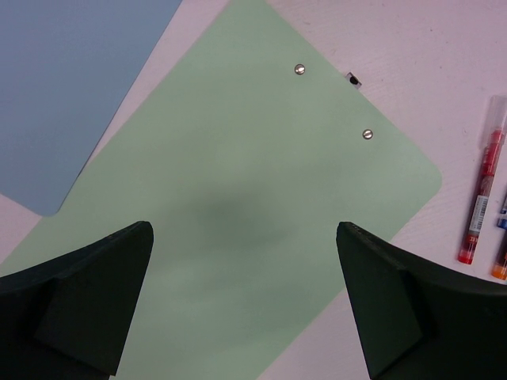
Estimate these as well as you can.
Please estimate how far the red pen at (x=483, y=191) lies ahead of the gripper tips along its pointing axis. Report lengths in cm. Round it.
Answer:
8 centimetres
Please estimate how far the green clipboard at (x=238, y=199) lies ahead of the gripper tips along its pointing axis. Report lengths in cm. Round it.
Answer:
7 centimetres
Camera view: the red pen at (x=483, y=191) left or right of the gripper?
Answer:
right
